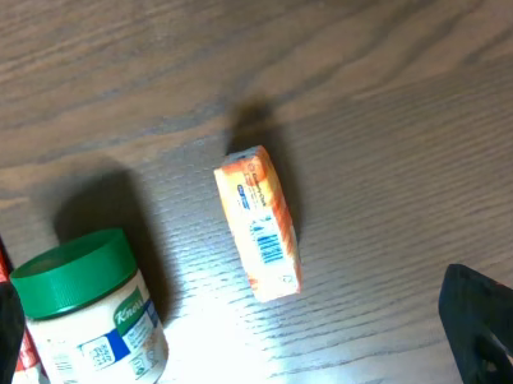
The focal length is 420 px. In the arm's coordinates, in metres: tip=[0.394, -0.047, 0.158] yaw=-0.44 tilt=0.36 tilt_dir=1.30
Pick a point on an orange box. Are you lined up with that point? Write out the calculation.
Orange box: pixel (254, 204)
Spot straight below the gripper: (235, 211)
Offset right in the image ≈ 0.009 m
Offset up in the image ≈ 0.004 m
Image right, in the arm's axes = (cos(yaw), sin(yaw)) = (cos(-0.44), sin(-0.44)) = (0.905, -0.426)
Image up, in the arm's axes = (-sin(yaw), cos(yaw)) = (0.426, 0.905)
Move = offset right · image right + offset up · image up = 0.009 · (0.905, -0.426) + 0.004 · (0.426, 0.905) = (0.010, 0.000) m
Target = tip + move = (0.394, -0.047) + (0.010, 0.000) = (0.404, -0.047) m
Distance to move = √(0.010² + 0.000²) = 0.010 m
Lined up (within 0.02 m)? 0.010 < 0.02, so yes
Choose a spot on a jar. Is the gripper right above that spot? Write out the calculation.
Jar: pixel (92, 319)
Spot straight below the gripper: (235, 211)
Offset right in the image ≈ -0.071 m
Offset up in the image ≈ -0.056 m
Image right, in the arm's axes = (cos(yaw), sin(yaw)) = (cos(-0.44), sin(-0.44)) = (0.905, -0.426)
Image up, in the arm's axes = (-sin(yaw), cos(yaw)) = (0.426, 0.905)
Move = offset right · image right + offset up · image up = -0.071 · (0.905, -0.426) + (-0.056) · (0.426, 0.905) = (-0.088, -0.020) m
Target = tip + move = (0.394, -0.047) + (-0.088, -0.020) = (0.306, -0.067) m
Distance to move = √((-0.088)² + (-0.020)²) = 0.090 m
Lined up (within 0.02 m)? 0.090 ≥ 0.02, so no
